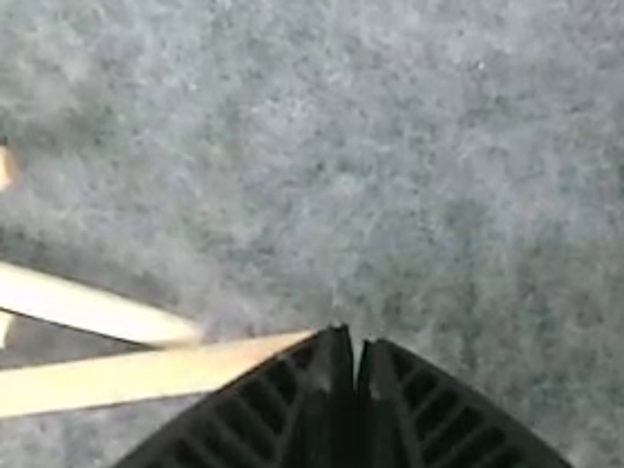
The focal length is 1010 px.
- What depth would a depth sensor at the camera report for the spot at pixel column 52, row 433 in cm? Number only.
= 14.2
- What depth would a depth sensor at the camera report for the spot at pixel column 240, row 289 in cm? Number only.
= 13.9
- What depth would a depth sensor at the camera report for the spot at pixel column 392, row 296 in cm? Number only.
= 13.5
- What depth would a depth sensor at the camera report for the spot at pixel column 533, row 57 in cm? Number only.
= 13.5
